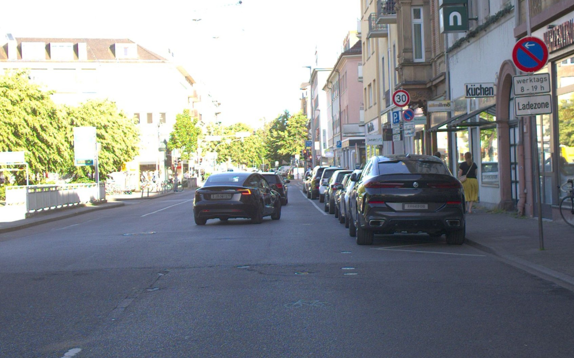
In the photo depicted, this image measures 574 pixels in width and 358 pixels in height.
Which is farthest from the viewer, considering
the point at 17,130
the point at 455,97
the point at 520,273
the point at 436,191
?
the point at 17,130

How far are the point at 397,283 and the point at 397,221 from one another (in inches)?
228

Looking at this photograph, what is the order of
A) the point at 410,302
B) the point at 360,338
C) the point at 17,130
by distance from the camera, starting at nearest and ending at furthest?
the point at 360,338 < the point at 410,302 < the point at 17,130

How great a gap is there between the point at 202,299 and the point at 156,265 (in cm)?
523

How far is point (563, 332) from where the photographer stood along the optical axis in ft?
33.8

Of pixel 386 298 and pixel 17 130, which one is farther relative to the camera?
pixel 17 130

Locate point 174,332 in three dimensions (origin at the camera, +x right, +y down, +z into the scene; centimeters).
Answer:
(-103, 140, 1066)

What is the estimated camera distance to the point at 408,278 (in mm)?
15353

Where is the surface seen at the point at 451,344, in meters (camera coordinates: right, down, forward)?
(1.37, 1.38, 9.74)

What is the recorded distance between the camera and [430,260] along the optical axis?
1830 cm

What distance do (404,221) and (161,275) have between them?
5.69 m

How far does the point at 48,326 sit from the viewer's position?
1135 cm

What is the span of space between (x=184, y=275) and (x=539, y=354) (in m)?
8.02

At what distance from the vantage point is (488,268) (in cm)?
1659

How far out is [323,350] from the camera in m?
9.52

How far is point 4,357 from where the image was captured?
371 inches

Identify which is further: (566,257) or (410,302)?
(566,257)

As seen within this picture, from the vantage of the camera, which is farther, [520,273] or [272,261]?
[272,261]

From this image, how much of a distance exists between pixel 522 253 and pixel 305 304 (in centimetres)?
711

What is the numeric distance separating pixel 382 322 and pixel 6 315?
4092 mm

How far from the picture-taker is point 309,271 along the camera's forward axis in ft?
54.7

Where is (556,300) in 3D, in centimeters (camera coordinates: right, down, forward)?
(293, 132, 1265)

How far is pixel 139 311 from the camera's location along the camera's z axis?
1225cm
